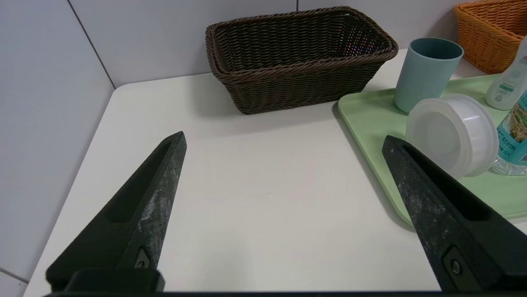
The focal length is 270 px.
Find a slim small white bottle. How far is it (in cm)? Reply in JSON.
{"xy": [505, 89], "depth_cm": 41.5}
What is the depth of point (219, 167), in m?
0.390
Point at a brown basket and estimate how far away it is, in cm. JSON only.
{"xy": [301, 54], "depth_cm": 56.0}
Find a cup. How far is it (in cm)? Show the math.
Location: (438, 52)
Edge pixels: (403, 63), (445, 86)
Span in pixels = sqrt((445 - 403)^2 + (86 - 63)^2) = 48 px
Actual span ≈ 7.0 cm
Depth = focal length * actual span / span in pixels = 270 * 7.0 / 48 = 39.4 cm
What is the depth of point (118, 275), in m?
0.059
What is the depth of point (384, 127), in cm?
42.4
